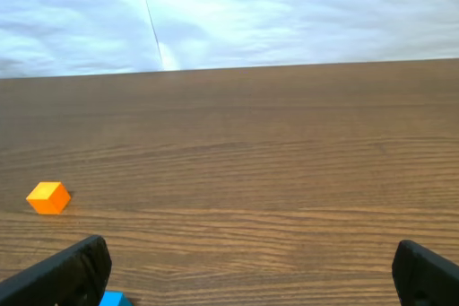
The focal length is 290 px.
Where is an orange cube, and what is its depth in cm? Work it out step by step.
Position in the image: (49, 197)
Opposite edges: (37, 212), (62, 184)
Span in pixels = sqrt((62 - 37)^2 + (212 - 184)^2) = 38 px
Real span ≈ 4.1 cm
Distance = focal length * real span / span in pixels = 290 * 4.1 / 38 = 31.3 cm
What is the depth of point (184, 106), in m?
0.51
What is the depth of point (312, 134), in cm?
41.8
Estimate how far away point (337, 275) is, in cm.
25.2
